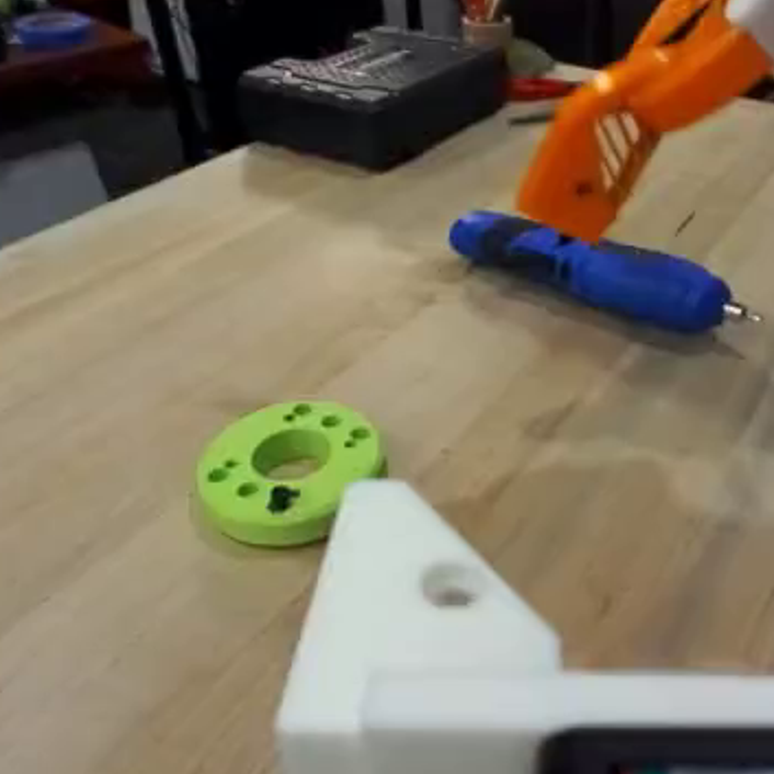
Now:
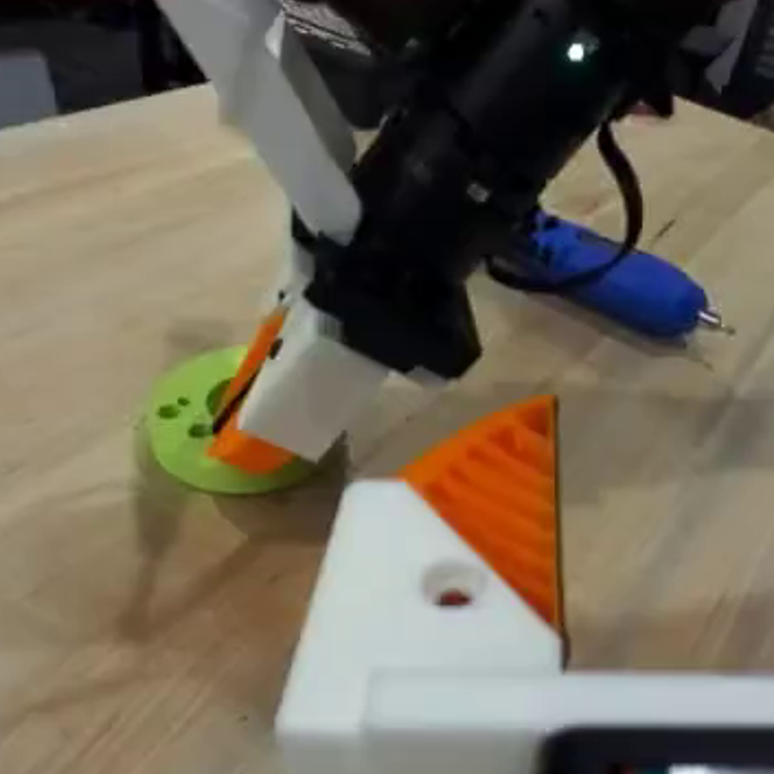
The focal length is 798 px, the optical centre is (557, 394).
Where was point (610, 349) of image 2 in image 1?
[639, 355]
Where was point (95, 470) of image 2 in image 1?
[157, 541]
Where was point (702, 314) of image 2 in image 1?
[727, 307]
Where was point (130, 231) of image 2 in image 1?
[170, 307]
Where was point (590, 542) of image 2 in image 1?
[635, 551]
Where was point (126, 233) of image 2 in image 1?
[166, 310]
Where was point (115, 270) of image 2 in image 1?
[159, 347]
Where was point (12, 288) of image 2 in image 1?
[68, 378]
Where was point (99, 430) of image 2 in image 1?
[158, 502]
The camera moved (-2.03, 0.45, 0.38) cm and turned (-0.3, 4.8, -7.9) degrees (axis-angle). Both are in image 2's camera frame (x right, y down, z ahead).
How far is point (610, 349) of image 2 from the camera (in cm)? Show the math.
Match in image 1: (639, 355)
Lens distortion: small
Without the rotation = (639, 355) rotated by (0.3, -4.8, 7.9) degrees = (577, 358)
Disparity in x = 577 − 610 = -33 px
Pixels from centre = 577 − 557 = 20 px
Depth = (focal length × move right − pixels from centre × move ahead) / disparity = (798 × (-2.03) − 20 × 0.38) / (-33) = (-1619.94 − 7.6) / (-33) = -1627.54 / (-33) = 49.3 cm
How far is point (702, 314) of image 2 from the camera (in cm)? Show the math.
Match in image 1: (727, 307)
Lens distortion: small
Without the rotation = (727, 307) rotated by (0.3, -4.8, 7.9) degrees = (669, 323)
Disparity in x = 669 − 702 = -33 px
Pixels from centre = 669 − 557 = 112 px
Depth = (focal length × move right − pixels from centre × move ahead) / disparity = (798 × (-2.03) − 112 × 0.38) / (-33) = (-1619.94 − 42.56) / (-33) = -1662.5 / (-33) = 50.4 cm
